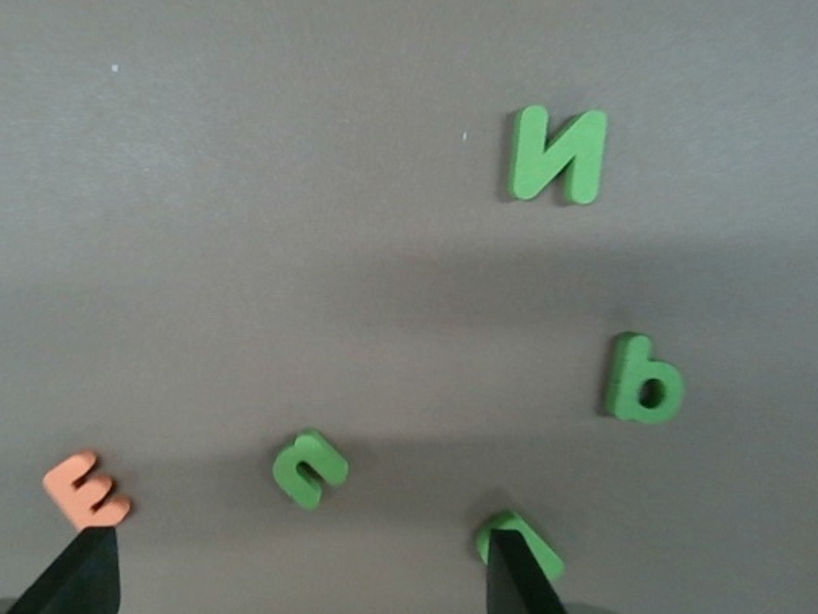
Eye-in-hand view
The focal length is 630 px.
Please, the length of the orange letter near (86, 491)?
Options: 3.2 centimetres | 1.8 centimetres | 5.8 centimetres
3.2 centimetres
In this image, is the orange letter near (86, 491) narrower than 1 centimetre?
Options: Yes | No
No
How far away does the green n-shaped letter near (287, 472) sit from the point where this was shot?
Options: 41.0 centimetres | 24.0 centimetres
24.0 centimetres
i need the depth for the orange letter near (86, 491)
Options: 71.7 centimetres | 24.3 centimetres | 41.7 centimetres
24.3 centimetres
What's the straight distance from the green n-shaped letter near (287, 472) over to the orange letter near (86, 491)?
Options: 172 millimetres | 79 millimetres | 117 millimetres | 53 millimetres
79 millimetres
